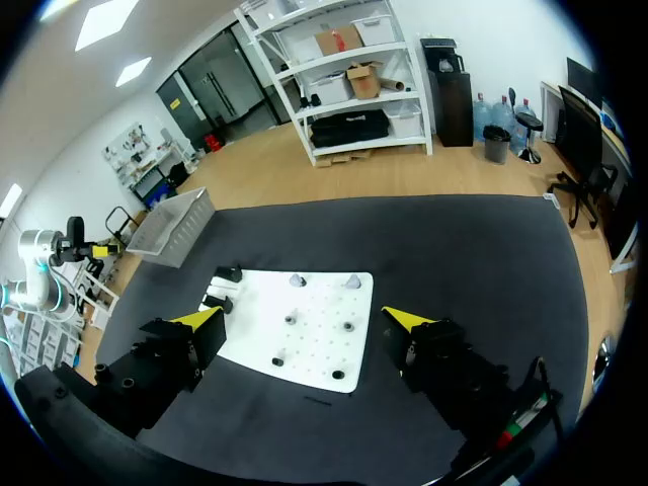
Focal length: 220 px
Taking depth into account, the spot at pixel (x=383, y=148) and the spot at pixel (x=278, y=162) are 4.0 ft apart.
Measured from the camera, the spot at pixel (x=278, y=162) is 8.1 ft away.
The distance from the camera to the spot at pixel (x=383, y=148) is 6.2 ft.
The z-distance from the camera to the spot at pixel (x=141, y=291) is 1.6 ft.
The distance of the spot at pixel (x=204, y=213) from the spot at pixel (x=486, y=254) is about 2.1 ft.
